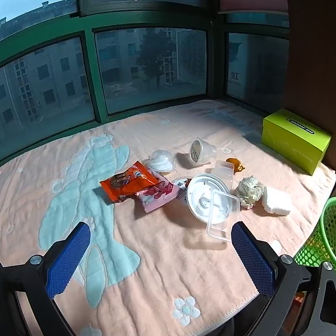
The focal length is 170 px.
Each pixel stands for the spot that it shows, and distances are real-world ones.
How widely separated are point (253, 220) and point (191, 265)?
0.470 feet

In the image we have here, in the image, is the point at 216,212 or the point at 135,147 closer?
the point at 216,212

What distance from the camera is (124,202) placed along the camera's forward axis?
1.124ft

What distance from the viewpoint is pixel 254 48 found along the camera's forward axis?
76.6cm

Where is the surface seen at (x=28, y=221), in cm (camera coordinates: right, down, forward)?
(-32.4, 12.2, 29.4)

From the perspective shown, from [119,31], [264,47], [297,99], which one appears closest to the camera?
[297,99]

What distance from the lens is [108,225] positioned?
29.8 cm

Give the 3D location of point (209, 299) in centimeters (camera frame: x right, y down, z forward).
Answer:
(6.2, 18.2, 18.7)

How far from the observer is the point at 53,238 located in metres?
0.268

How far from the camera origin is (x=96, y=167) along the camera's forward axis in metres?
0.445

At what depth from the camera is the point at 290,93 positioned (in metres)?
0.449

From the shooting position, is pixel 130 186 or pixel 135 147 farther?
pixel 135 147

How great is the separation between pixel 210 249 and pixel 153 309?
0.130 metres

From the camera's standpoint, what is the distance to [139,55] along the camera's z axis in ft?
2.055

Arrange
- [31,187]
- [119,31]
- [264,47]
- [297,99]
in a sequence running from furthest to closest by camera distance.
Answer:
[264,47] > [119,31] > [297,99] > [31,187]

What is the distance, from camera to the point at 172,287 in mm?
206

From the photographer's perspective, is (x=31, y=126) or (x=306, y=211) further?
(x=31, y=126)

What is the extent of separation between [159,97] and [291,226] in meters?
0.751

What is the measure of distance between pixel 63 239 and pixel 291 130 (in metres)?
0.608

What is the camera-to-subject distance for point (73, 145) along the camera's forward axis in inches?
21.64

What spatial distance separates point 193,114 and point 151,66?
29.3 cm

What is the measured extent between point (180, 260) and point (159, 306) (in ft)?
0.263

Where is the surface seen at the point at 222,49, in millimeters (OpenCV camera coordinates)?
(296, -634, 738)
